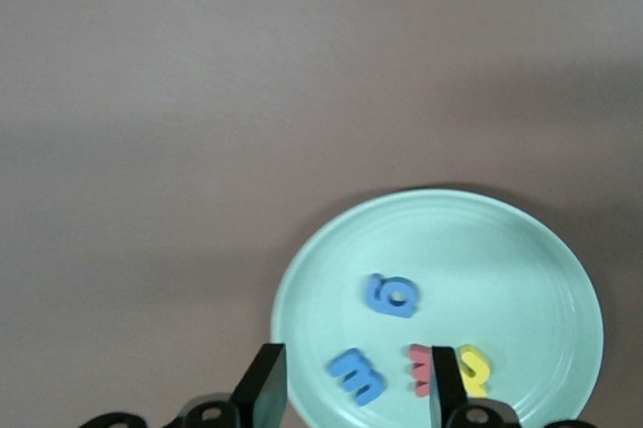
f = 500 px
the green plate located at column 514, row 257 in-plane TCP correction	Right 88 millimetres, then up 13 millimetres.
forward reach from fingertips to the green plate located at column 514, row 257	147 millimetres.
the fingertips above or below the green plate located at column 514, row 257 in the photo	Below.
